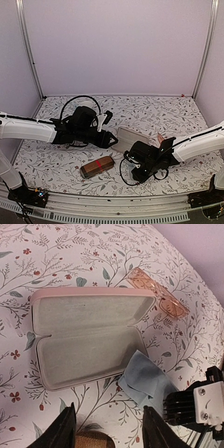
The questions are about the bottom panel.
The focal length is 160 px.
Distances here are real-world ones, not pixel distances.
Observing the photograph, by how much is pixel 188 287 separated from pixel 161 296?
194 mm

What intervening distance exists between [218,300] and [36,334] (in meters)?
0.60

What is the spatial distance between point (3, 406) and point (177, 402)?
19.8 cm

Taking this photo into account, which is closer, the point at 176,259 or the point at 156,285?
the point at 156,285

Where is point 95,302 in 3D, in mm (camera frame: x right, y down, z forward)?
(-20, -41, 188)

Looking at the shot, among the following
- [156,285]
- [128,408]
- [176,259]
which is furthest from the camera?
[176,259]

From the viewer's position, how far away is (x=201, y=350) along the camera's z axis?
34.3 centimetres

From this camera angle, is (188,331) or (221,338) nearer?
(188,331)

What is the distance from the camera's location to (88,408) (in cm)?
19.7

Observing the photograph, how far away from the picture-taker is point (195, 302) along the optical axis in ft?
1.33

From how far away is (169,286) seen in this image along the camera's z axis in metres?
0.38

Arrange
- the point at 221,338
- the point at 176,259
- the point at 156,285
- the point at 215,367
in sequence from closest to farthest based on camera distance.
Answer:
the point at 215,367
the point at 156,285
the point at 221,338
the point at 176,259

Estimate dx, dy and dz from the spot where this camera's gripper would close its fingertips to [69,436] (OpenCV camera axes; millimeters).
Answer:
(-24, 10, -15)

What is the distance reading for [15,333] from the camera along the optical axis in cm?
18.9

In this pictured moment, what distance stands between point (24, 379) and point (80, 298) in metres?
0.12

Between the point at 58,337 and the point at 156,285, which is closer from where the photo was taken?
the point at 58,337

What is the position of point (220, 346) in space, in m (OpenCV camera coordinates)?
(0.318, 0.030, 0.394)

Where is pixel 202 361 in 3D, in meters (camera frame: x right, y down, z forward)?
(0.214, 0.061, 0.331)

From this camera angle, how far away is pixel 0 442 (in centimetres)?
13.1

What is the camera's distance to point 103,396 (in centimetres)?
21.1

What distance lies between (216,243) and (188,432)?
1.921 feet

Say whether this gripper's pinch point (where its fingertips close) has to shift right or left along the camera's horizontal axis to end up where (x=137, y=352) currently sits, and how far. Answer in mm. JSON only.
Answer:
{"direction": "right", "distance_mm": 39}

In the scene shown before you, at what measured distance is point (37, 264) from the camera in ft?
0.78

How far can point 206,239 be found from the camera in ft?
1.42

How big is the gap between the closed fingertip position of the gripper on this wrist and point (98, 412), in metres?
0.12

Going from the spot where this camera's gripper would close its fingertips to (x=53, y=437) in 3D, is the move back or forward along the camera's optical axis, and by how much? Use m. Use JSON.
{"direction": "back", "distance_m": 0.036}

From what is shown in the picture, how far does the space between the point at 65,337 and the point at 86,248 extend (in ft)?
0.68
